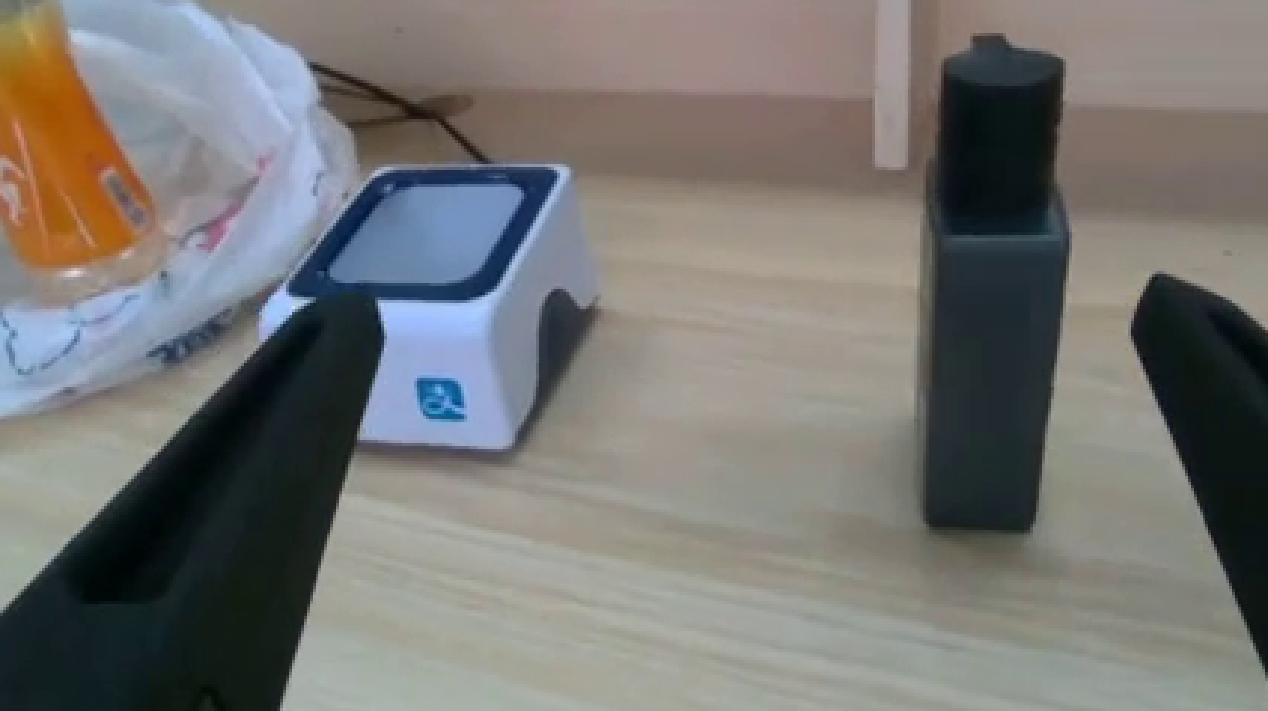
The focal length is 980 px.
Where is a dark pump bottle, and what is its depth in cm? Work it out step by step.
Pixel: (998, 215)
Edges: (920, 279), (1063, 287)
Apparent span = √((1063 - 920)² + (287 - 279)²) = 143 px
True span ≈ 3.6 cm
Depth = focal length · true span / apparent span = 980 · 3.6 / 143 = 24.7 cm
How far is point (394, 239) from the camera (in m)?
0.375
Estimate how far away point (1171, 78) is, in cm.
51.9
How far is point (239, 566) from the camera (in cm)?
8.4
